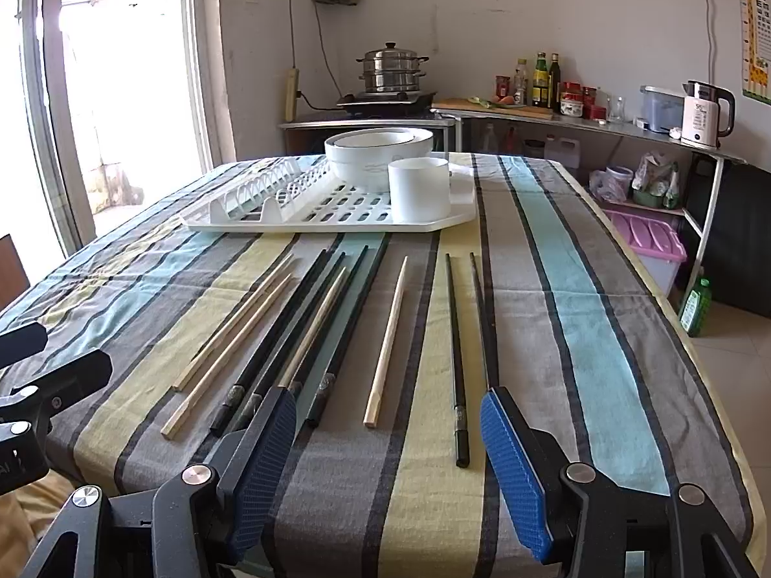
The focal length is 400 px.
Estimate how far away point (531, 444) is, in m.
0.088
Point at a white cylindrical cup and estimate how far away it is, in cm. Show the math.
Pixel: (419, 184)
Opposite edges: (390, 191), (449, 189)
Apparent size = √((449 − 390)² + (191 − 189)²) = 59 px
Physical size ≈ 6.2 cm
Distance = focal length × physical size ÷ apparent size = 400 × 6.2 ÷ 59 = 42.0 cm
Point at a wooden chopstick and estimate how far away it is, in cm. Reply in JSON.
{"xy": [401, 283], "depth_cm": 32.9}
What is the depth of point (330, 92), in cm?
173.9
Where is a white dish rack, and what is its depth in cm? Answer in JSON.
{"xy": [300, 207], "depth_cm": 49.2}
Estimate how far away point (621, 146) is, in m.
1.432
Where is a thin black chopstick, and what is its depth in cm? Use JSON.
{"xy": [325, 388], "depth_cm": 23.0}
